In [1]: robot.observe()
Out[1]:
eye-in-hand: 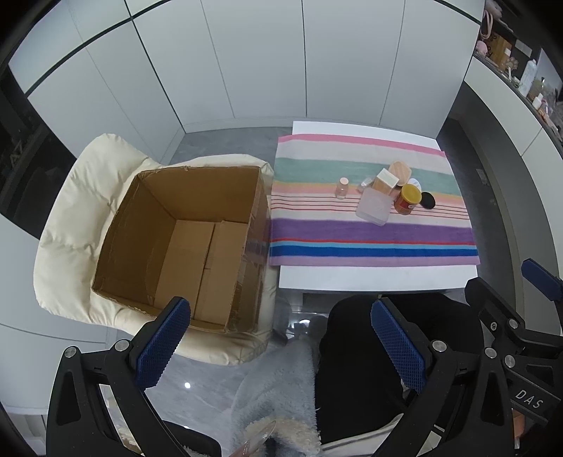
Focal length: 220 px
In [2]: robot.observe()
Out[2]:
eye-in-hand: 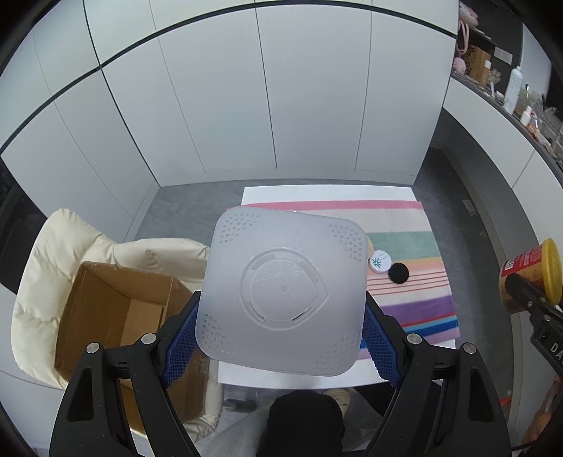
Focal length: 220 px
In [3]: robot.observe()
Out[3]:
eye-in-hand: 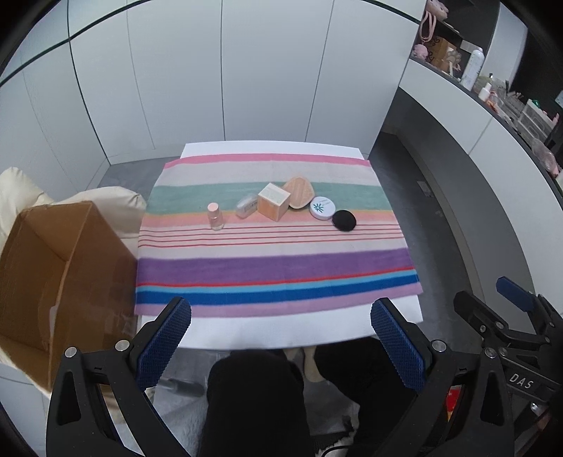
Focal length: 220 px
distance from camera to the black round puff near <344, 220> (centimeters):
45.6
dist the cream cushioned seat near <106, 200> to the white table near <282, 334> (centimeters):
45.9
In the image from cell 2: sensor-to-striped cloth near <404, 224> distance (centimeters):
53.4
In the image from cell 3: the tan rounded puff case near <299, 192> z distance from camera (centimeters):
44.6
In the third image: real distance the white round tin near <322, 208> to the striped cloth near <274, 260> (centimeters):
15.6
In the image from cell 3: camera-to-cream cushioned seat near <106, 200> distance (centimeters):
36.1
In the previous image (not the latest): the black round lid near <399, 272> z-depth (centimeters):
45.4
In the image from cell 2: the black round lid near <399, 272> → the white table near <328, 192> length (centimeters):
30.7
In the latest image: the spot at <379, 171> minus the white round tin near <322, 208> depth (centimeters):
84.8
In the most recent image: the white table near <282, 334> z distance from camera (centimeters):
33.1
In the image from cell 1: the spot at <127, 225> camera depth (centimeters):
39.3
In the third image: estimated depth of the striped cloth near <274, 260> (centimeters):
40.0
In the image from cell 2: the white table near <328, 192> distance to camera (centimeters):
61.8
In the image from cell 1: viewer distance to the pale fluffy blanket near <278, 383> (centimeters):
33.0
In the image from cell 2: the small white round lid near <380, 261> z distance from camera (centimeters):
46.5
